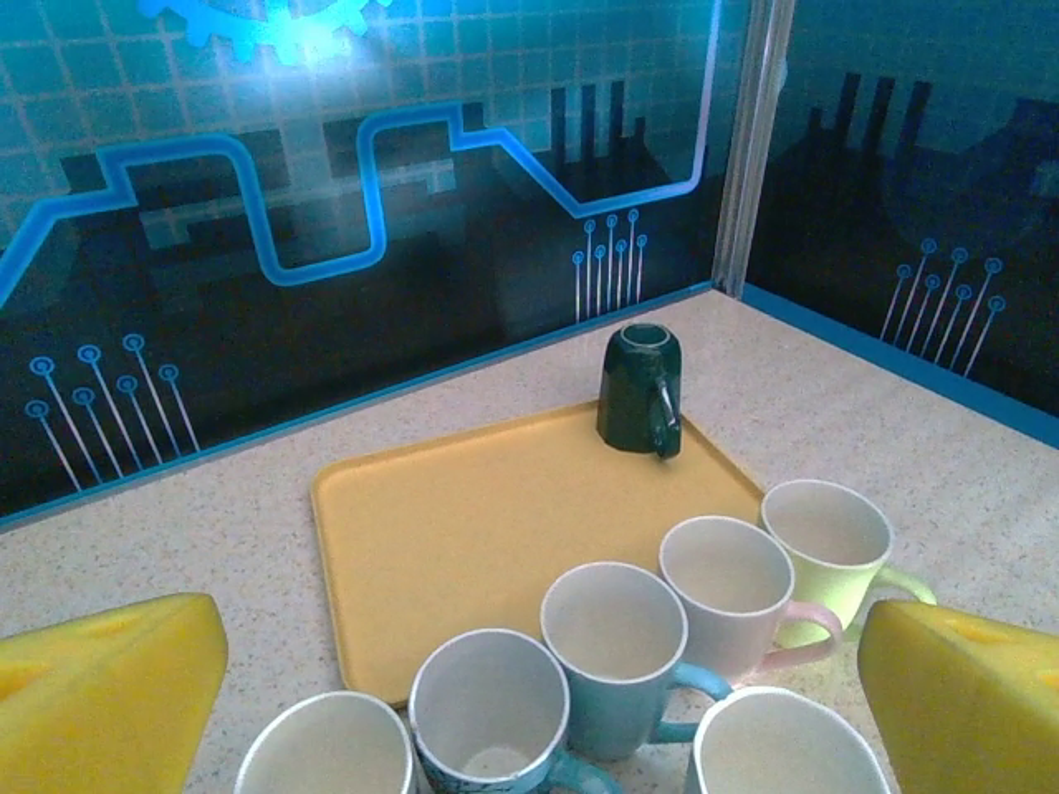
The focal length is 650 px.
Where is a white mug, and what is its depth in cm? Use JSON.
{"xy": [340, 743], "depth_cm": 33.4}
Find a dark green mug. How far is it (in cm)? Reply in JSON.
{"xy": [637, 420], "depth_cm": 62.2}
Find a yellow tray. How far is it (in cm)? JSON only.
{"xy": [447, 536], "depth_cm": 55.2}
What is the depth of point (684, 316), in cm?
89.5
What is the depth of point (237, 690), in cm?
43.8
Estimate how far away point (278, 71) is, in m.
0.564
